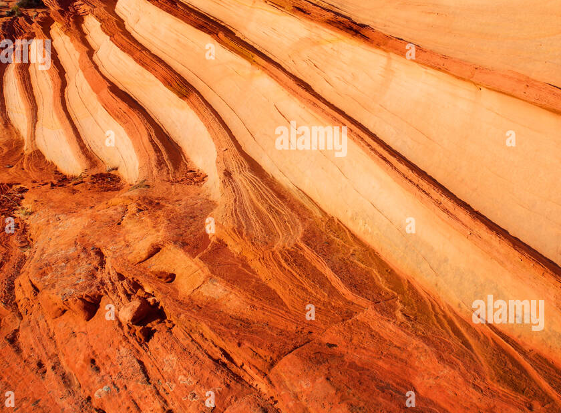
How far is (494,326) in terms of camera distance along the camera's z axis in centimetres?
447

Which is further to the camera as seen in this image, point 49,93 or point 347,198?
point 49,93

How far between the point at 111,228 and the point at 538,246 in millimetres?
6311

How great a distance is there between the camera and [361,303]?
487cm

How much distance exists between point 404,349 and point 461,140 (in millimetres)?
3375

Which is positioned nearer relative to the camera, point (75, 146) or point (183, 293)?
point (183, 293)

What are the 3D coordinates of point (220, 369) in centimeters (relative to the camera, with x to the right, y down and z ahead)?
(-59, 163, 423)

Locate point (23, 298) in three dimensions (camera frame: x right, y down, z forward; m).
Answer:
(-3.50, 1.23, 5.87)

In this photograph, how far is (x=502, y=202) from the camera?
5.27 metres

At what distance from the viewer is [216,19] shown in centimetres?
1046

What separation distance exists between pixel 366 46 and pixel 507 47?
2.43m

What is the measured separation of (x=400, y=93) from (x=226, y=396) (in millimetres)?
5399

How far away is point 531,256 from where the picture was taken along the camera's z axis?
440 centimetres

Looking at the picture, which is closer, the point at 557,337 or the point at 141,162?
the point at 557,337

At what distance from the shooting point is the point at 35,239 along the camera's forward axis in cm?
713

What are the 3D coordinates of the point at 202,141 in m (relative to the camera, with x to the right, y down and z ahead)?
(-1.66, -1.43, 8.54)

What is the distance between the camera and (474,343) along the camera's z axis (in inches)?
169

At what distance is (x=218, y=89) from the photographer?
9.01 metres

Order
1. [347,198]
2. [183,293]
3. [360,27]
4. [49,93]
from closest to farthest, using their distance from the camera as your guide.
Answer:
[183,293] < [347,198] < [360,27] < [49,93]

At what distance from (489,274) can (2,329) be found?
616 centimetres

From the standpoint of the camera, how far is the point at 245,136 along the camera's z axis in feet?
26.4

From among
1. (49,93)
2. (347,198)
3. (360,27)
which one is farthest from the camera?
(49,93)

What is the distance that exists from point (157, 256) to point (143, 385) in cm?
205
